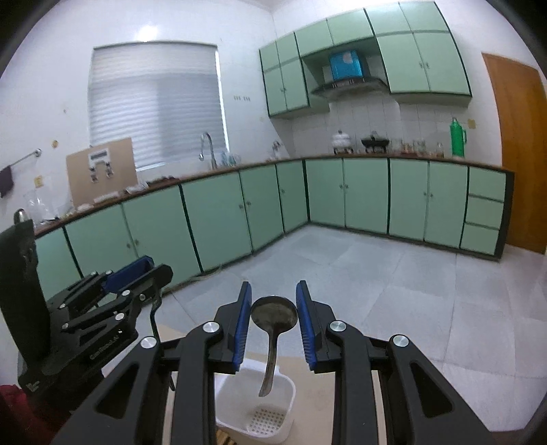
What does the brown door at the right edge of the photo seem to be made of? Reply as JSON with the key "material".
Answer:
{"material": "wood"}
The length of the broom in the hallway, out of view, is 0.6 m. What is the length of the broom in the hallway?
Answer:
The broom in the hallway is 0.6 m long.
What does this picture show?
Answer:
A black gripper with blue tips holds a spoon over a white container in a kitchen with pale green cabinets and a grey tiled floor.
Distance of the grey tiled floor at pixel <410, 291> from the lens?
Answer:
1.07 meters
Let me know the depth of the spot at <329, 213>.
Answer:
2.21 meters
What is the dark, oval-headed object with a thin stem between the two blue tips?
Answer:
A spoon
Tell me how far into the scene the dark metal spoon at pixel <274, 317> sits, measured from the camera.
Answer:
0.11 meters
